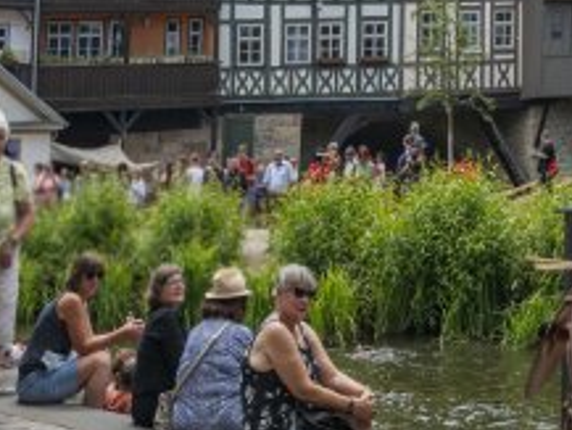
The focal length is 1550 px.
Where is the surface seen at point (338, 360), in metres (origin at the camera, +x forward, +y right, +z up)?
(14.29, 0.49, -1.33)

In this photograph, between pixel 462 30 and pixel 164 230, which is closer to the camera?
pixel 164 230

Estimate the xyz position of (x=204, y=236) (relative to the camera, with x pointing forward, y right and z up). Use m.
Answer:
(18.18, -0.94, -0.24)

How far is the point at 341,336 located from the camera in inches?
613

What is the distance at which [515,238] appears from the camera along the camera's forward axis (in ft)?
51.8

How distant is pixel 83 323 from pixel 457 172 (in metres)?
7.87

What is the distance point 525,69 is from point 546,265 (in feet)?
135

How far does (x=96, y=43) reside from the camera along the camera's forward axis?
42.5 meters

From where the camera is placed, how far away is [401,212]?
1650 centimetres

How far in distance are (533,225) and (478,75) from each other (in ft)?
90.1

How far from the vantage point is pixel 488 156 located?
4111 centimetres

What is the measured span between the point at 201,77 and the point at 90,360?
32.5 meters

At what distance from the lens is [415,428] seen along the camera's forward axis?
10.2 m

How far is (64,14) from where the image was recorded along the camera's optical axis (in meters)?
42.2

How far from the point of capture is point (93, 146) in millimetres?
42506

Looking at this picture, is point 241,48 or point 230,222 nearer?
point 230,222

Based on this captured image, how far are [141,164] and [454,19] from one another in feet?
30.4

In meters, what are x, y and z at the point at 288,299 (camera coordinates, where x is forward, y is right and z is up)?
(8.05, 0.02, -0.43)

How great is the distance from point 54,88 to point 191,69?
11.9 feet

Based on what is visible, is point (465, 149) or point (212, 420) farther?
point (465, 149)

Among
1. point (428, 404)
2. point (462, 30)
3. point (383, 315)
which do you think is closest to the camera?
point (428, 404)

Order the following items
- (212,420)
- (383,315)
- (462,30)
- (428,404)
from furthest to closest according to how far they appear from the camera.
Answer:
1. (462,30)
2. (383,315)
3. (428,404)
4. (212,420)

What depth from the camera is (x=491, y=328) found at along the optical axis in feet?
51.2
